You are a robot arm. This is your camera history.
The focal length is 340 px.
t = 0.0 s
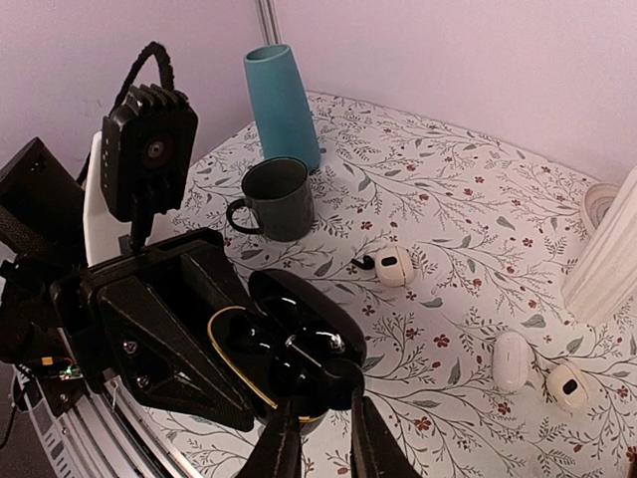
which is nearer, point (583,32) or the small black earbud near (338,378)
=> the small black earbud near (338,378)
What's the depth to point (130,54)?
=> 50.7 centimetres
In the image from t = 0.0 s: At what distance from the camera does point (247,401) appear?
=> 10.3 centimetres
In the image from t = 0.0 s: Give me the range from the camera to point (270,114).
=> 48.1 centimetres
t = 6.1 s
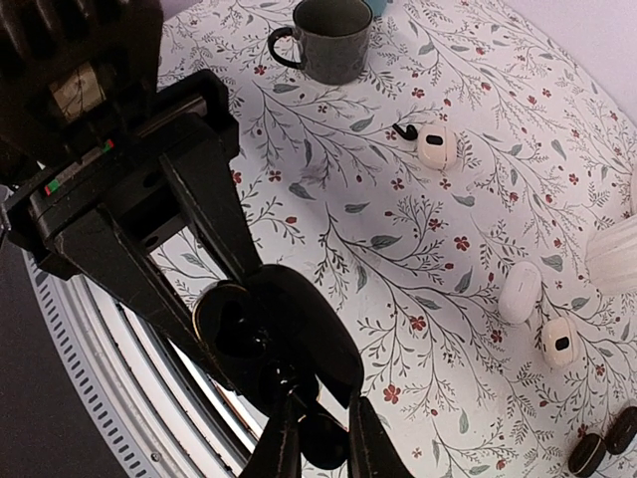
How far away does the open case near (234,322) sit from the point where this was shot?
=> 10.0 centimetres
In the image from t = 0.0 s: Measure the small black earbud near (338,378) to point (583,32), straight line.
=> 58.9 centimetres
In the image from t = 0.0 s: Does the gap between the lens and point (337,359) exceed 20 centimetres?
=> no
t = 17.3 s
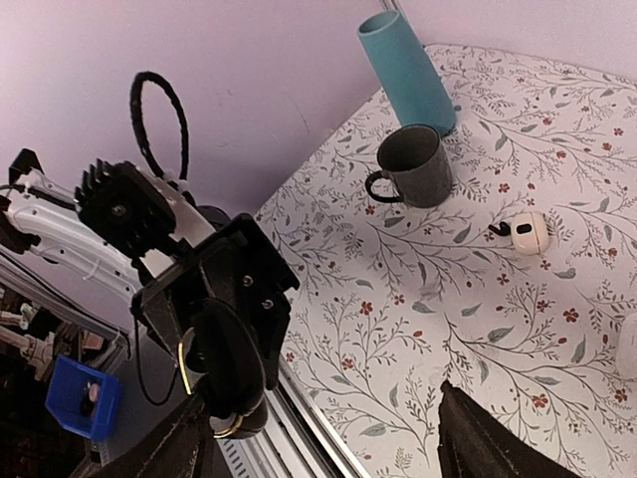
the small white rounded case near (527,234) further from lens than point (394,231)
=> no
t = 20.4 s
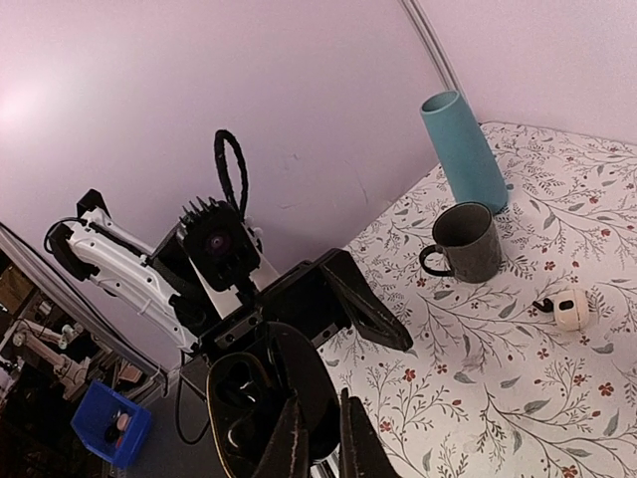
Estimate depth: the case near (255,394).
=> 10.3 centimetres
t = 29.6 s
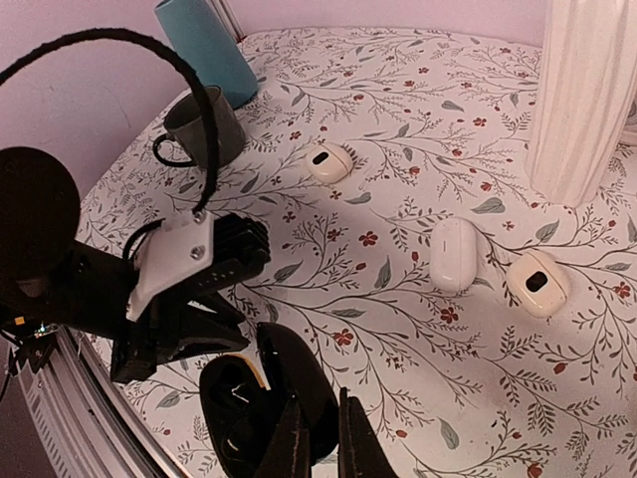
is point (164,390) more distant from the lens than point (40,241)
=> yes
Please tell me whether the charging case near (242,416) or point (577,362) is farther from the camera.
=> point (577,362)
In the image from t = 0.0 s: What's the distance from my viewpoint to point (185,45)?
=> 59.0 centimetres
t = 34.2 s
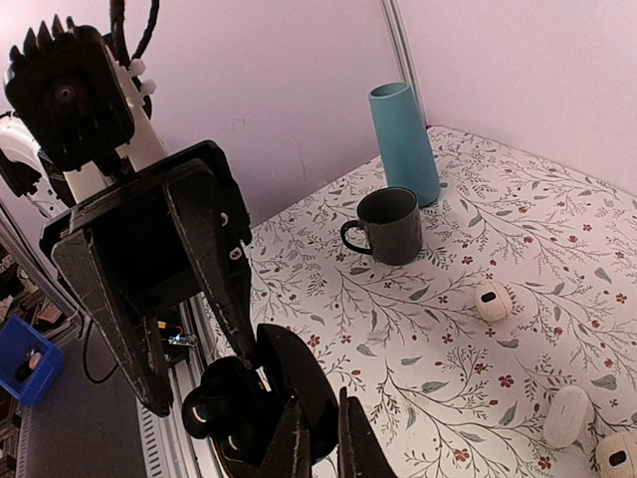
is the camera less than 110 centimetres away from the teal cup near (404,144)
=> yes
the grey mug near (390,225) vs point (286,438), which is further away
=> the grey mug near (390,225)
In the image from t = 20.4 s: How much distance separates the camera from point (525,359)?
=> 33.7 centimetres
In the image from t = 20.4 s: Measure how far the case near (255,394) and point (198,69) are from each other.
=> 64.4 centimetres
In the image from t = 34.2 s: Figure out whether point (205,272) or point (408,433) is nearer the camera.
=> point (205,272)
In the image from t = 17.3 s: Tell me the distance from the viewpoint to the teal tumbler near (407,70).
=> 43.5 centimetres
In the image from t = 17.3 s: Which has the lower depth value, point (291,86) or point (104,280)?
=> point (104,280)
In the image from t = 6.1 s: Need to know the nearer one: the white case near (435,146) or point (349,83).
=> the white case near (435,146)
